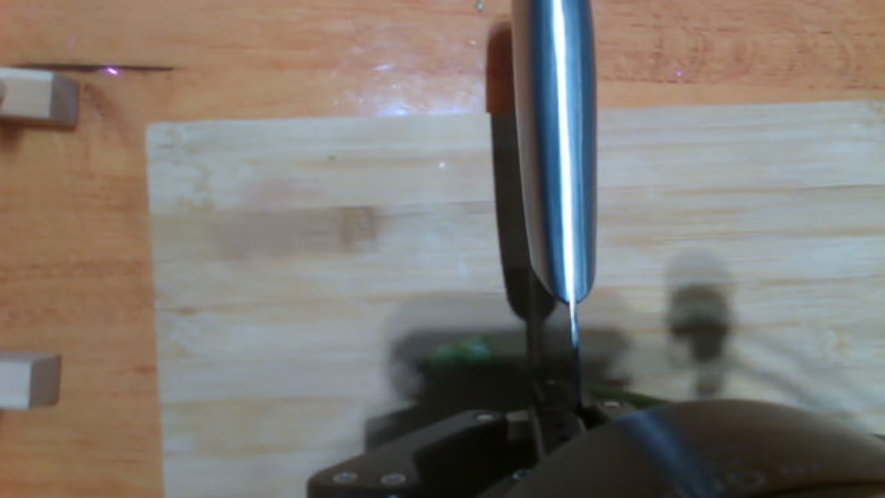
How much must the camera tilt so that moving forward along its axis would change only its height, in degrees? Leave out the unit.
2
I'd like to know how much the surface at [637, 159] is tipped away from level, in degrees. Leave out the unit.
1
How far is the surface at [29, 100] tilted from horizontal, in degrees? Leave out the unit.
6
